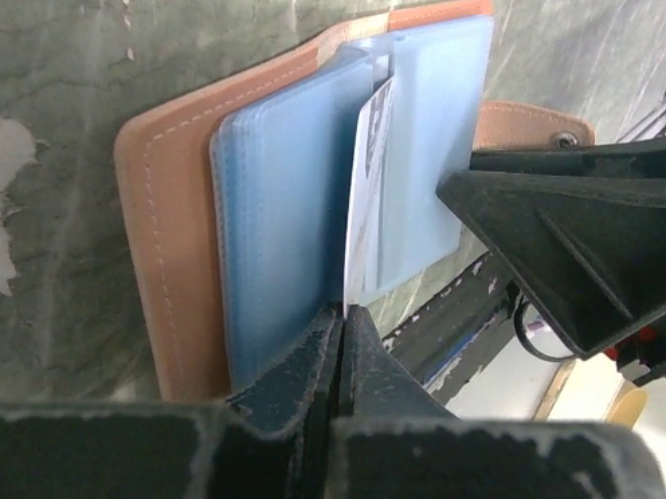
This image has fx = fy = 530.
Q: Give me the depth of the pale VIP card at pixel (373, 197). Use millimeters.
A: 165 mm
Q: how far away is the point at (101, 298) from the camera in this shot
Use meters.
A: 0.119 m
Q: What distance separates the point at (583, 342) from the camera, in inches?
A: 7.1 in
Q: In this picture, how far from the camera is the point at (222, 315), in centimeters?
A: 14.0 cm
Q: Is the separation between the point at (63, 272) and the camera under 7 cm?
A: no
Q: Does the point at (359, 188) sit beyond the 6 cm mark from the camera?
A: yes
